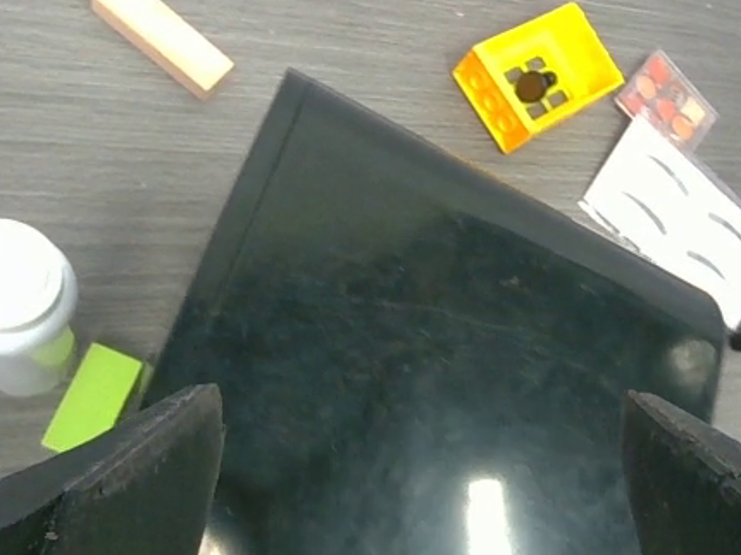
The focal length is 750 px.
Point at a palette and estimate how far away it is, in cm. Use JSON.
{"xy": [660, 99], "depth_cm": 55.8}
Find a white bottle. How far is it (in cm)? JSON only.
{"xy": [2, 288], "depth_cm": 22.7}
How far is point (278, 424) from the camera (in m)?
0.206
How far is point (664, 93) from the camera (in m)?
0.560
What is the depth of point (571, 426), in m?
0.246
